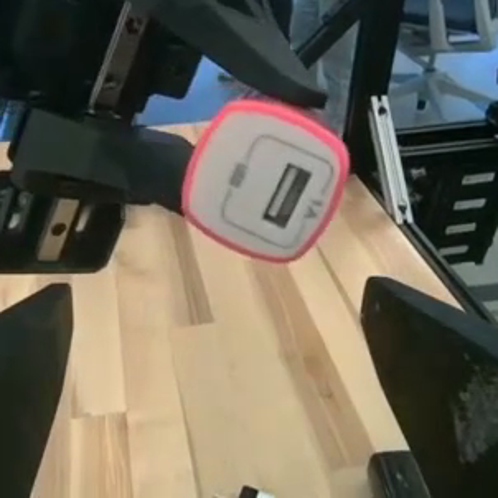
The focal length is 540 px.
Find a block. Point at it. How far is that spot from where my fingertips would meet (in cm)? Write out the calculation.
Where the fingertips would meet: at (224, 299), depth ≈ 11.0 cm
Block: at (266, 182), depth ≈ 10.0 cm
Forward = object depth − fingertip depth = 10.0 − 11.0 = -1.0 cm
Right of the fingertips ≈ 0.7 cm
Down from the fingertips ≈ -2.4 cm
Distance = √(forward² + right² + down²) = √((-1.0)² + 0.7² + (-2.4)²) = 2.7 cm
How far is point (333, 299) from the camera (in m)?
0.52
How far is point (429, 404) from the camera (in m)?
0.08
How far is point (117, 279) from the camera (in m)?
0.55
